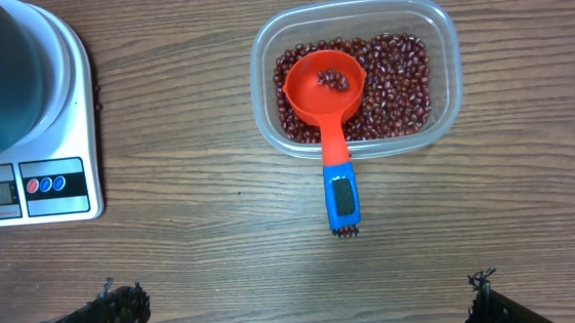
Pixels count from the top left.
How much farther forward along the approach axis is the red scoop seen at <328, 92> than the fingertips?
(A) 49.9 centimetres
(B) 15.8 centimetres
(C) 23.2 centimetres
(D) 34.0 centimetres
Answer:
(C)
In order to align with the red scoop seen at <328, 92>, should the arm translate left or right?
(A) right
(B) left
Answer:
(A)
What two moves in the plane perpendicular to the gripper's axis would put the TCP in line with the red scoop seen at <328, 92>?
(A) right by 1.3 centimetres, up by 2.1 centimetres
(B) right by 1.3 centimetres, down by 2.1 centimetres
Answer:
(A)
